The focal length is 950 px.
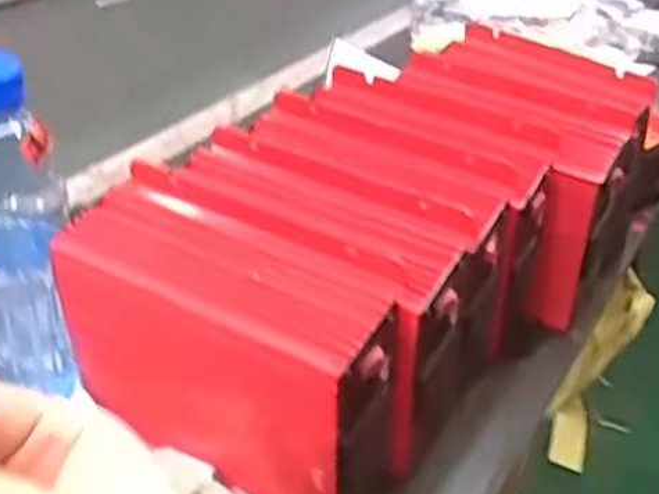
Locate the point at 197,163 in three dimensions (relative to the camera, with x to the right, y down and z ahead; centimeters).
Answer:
(-7.3, -4.7, 52.6)

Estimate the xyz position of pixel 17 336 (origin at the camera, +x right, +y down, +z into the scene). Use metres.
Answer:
(-0.174, 0.050, 0.522)

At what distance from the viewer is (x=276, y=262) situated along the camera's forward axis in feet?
1.473

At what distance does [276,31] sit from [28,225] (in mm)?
724

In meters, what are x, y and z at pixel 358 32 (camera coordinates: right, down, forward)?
(0.038, -0.278, 1.233)

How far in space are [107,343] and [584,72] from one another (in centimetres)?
38.6

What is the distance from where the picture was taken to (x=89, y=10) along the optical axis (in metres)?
1.095

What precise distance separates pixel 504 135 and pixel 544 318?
178mm

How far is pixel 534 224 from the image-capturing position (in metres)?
0.577

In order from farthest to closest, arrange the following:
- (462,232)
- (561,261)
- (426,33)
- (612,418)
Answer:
(612,418) → (426,33) → (561,261) → (462,232)

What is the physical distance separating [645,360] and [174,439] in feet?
4.223

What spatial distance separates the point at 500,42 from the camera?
717 millimetres

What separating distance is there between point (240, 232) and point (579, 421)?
4.154 feet

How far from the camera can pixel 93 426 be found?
0.900ft

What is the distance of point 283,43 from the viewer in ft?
3.953

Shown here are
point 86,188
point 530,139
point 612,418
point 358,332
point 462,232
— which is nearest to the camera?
point 358,332

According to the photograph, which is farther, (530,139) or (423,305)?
(530,139)

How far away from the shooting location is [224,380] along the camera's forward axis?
18.57 inches

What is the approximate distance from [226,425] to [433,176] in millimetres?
183

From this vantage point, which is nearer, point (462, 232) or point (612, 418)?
point (462, 232)

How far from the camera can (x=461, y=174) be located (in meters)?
0.541

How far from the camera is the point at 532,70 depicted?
2.280 feet

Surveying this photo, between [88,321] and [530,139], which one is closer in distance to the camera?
[88,321]
